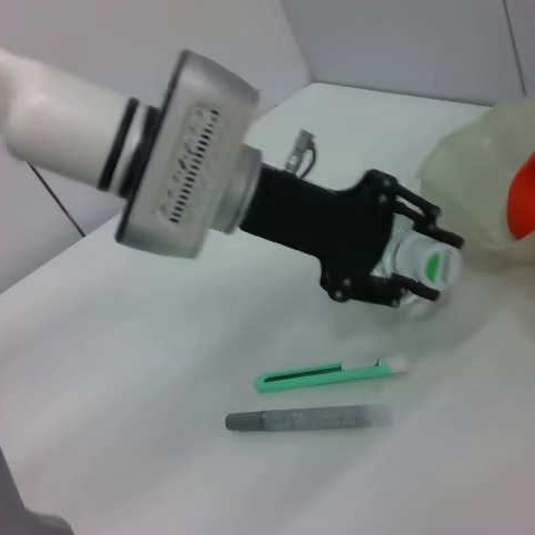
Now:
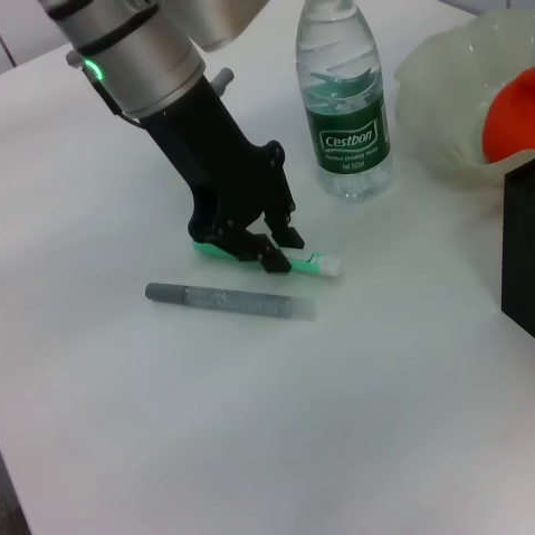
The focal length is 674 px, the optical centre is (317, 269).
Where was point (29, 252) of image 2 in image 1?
[114, 404]
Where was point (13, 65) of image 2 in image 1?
[83, 235]
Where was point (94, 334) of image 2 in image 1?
[182, 474]
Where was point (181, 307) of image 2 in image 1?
[261, 433]
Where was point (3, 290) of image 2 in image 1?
[94, 445]
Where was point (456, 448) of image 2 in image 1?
out of view
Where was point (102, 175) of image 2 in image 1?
[172, 320]
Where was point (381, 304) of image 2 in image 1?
[456, 398]
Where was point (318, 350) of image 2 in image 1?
[402, 455]
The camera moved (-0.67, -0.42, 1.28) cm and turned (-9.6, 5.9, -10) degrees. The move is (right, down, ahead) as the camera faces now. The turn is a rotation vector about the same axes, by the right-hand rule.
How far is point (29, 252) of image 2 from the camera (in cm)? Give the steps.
Match in image 1: (114, 404)
Lens distortion: small
Without the rotation = (114, 404) rotated by (9.6, -5.9, 10) degrees = (28, 249)
Shift in y = 249 - 252 = -3 px, too small to triangulate
Estimated depth ≈ 57.1 cm
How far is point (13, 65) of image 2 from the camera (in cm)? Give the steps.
Match in image 1: (83, 235)
Lens distortion: small
Without the rotation = (83, 235) rotated by (9.6, -5.9, 10) degrees = (15, 66)
Shift in x = 15 - 13 = 2 px, too small to triangulate
Estimated depth ≈ 85.6 cm
